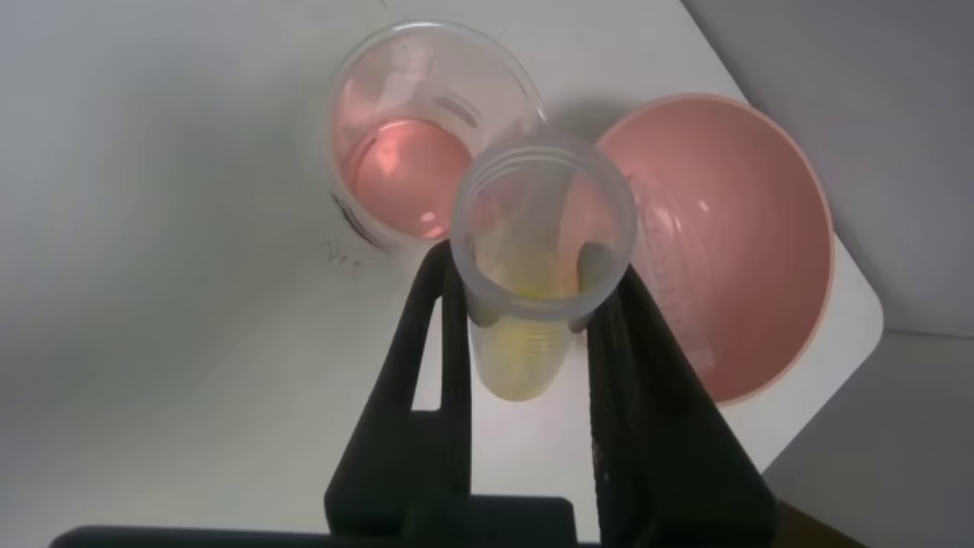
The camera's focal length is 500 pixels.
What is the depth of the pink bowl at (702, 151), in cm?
25.0
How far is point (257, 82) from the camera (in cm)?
25.8
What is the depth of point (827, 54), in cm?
27.0
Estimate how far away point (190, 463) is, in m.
0.249
